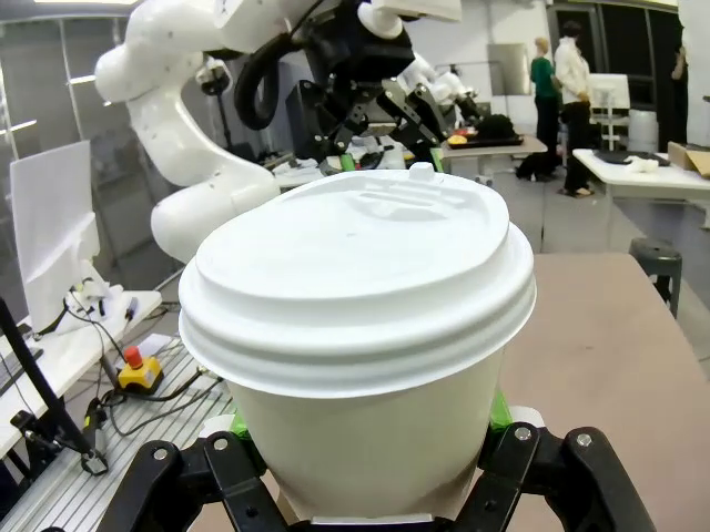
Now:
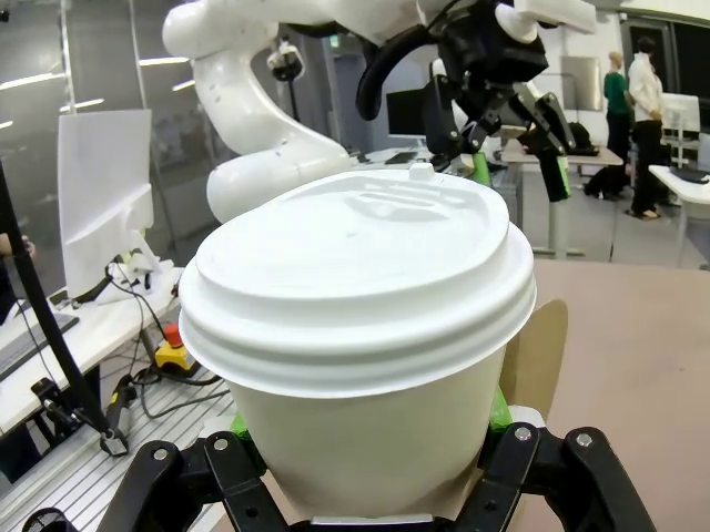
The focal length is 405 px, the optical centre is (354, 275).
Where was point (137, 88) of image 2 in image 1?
[70, 107]
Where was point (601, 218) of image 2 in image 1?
[531, 201]
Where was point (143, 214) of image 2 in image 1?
[91, 243]
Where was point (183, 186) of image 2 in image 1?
[121, 203]
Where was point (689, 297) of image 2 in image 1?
[600, 280]
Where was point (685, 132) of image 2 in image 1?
[614, 110]
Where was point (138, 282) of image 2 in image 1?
[92, 309]
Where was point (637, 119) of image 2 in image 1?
[565, 101]
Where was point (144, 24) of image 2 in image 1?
[74, 42]
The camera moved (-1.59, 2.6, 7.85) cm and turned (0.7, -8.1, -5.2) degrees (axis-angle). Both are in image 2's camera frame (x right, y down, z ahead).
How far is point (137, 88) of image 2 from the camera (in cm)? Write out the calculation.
Match in image 1: (70, 107)
Lens distortion: too large to triangulate
Estimated depth ≈ 281.1 cm
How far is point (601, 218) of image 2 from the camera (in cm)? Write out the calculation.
Match in image 1: (531, 201)
Lens distortion: too large to triangulate
Estimated depth ≈ 342.6 cm
